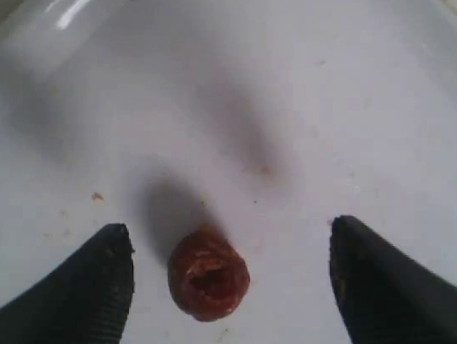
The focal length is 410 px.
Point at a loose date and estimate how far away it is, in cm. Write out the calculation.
Pixel: (208, 277)
Opposite edges: (178, 243), (234, 311)
Span in the image = sqrt((234 - 178)^2 + (311 - 243)^2) = 88 px
True span ≈ 2.7 cm
Distance from the camera = focal length * true span / span in the image = 410 * 2.7 / 88 = 12.6 cm
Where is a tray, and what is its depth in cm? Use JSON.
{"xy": [309, 66], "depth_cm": 14.0}
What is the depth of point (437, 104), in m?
0.139
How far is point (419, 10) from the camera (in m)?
0.135
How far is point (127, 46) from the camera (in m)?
0.142
